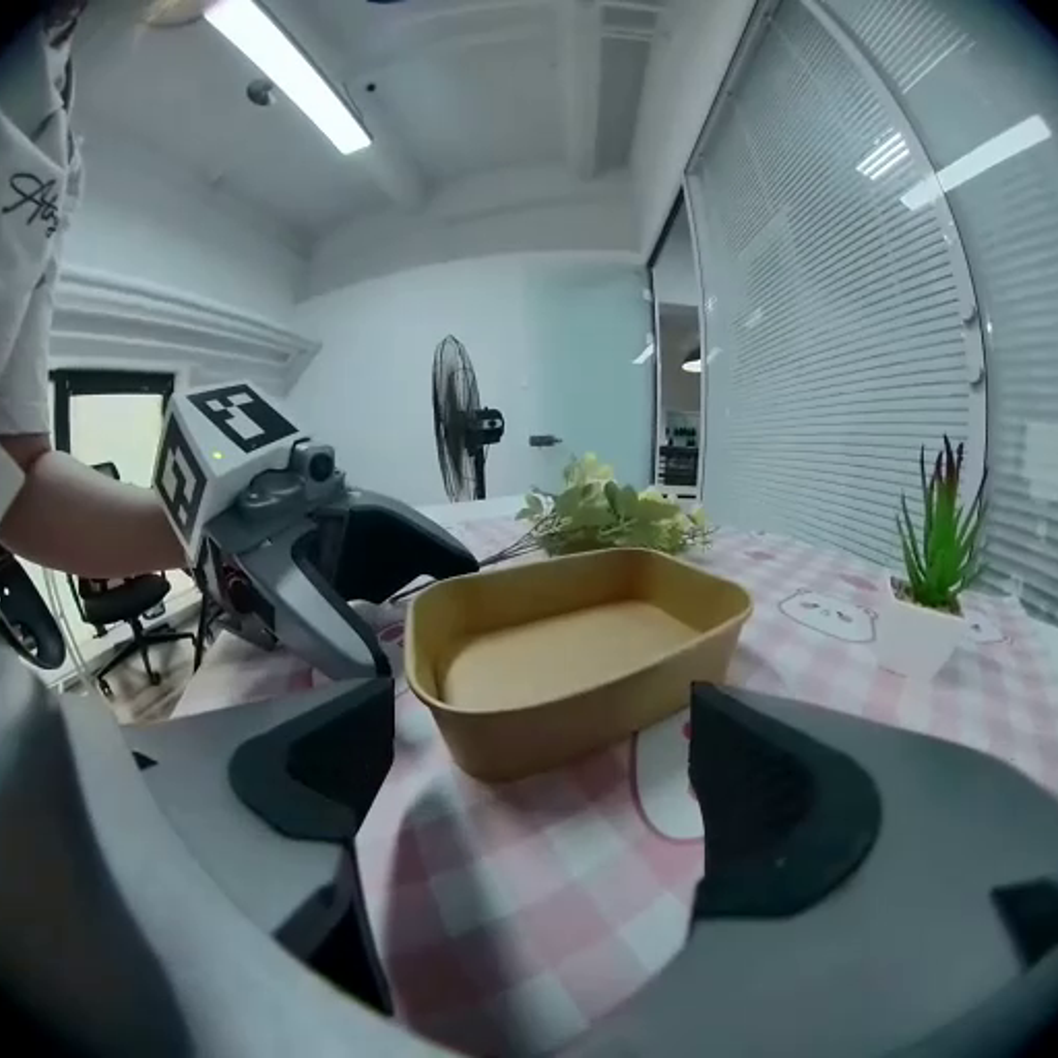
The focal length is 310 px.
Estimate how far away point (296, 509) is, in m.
0.15
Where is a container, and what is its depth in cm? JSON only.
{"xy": [538, 662], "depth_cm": 17.1}
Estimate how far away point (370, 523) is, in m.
0.19
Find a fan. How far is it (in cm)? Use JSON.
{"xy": [470, 428], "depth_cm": 129.6}
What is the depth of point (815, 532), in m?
0.63
